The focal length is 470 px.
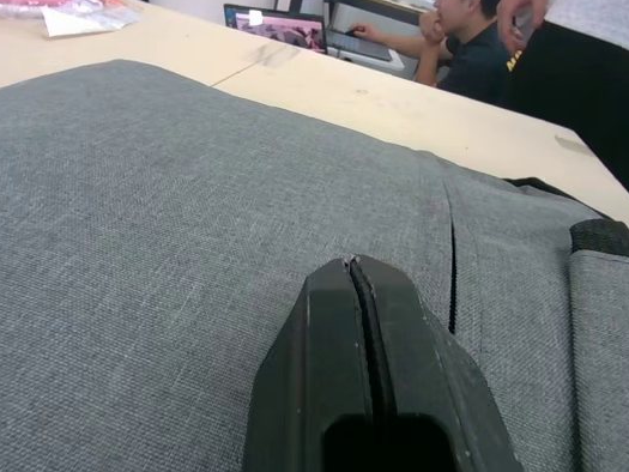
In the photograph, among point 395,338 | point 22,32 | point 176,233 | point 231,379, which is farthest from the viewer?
point 22,32

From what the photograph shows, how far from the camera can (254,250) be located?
120 millimetres

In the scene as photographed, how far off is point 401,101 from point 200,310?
0.531m

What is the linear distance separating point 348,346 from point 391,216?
88 millimetres

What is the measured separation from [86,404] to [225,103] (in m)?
0.150

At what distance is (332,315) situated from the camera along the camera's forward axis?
0.069 m

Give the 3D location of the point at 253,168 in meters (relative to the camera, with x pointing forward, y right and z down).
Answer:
(0.158, -0.021, -0.022)

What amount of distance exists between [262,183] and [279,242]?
0.105ft

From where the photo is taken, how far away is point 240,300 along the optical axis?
10.5cm

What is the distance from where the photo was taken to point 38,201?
117 millimetres

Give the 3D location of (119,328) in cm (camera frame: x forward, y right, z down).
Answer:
(9.3, -3.9, 1.8)

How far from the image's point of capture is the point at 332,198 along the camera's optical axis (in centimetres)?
15.1

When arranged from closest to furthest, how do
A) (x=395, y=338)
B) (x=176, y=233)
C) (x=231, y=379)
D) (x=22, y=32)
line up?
1. (x=395, y=338)
2. (x=231, y=379)
3. (x=176, y=233)
4. (x=22, y=32)

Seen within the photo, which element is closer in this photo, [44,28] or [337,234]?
[337,234]

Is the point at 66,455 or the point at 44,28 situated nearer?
the point at 66,455

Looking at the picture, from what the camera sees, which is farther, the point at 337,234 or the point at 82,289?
the point at 337,234

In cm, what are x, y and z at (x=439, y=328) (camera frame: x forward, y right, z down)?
(7.3, 1.9, 1.4)

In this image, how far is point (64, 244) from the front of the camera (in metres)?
0.107

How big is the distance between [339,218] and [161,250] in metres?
0.053

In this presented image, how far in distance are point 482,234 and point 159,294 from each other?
4.04 inches

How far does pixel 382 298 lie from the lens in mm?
72

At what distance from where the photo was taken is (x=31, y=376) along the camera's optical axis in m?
0.082

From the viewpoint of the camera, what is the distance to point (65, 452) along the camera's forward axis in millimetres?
75
